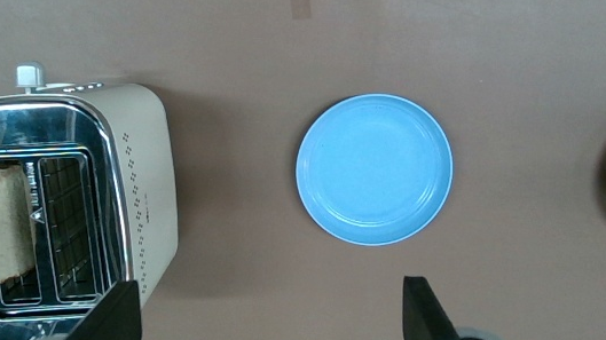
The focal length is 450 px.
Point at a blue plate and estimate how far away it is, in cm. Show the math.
Location: (374, 170)
Edge pixels: (296, 170), (453, 170)
Apparent size = 453 − 296 = 157 px
Actual size ≈ 20.0 cm
Distance = focal length × actual size / apparent size = 450 × 20.0 / 157 = 57.3 cm
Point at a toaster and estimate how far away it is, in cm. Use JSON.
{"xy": [144, 172], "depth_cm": 45.8}
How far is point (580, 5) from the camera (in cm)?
55.2
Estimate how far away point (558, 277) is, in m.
0.611
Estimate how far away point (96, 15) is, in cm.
54.6
